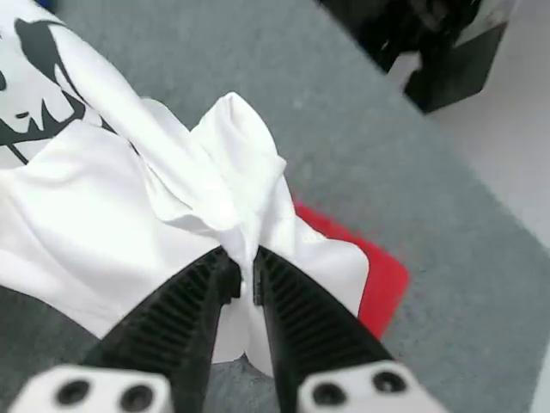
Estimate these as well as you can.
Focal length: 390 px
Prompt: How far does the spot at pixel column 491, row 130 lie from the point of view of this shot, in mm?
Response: roughly 834 mm

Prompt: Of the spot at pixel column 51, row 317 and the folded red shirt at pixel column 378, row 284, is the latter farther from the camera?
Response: yes

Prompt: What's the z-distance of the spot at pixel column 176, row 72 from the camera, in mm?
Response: roughly 359 mm

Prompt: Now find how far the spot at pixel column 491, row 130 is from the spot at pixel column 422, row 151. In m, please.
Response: roughly 0.469 m

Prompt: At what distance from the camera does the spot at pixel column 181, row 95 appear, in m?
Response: roughly 0.358 m

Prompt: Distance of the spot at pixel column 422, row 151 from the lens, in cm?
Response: roughly 47.4 cm

